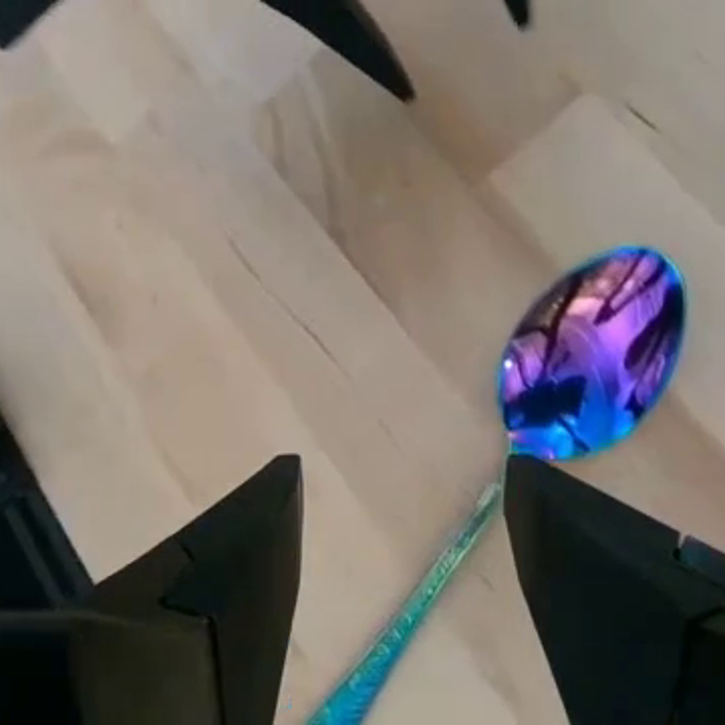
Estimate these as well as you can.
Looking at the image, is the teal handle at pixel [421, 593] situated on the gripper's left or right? Confirmed: right.
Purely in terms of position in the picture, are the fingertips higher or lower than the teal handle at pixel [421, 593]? The fingertips are higher in the picture.
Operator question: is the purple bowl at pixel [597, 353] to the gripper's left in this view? No.
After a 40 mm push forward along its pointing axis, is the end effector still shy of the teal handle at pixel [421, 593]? Yes.
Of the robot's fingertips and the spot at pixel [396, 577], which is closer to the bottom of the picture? The spot at pixel [396, 577] is closer to the bottom edge than the robot's fingertips.
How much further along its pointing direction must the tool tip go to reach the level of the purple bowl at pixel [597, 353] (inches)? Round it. Roughly 3 in.
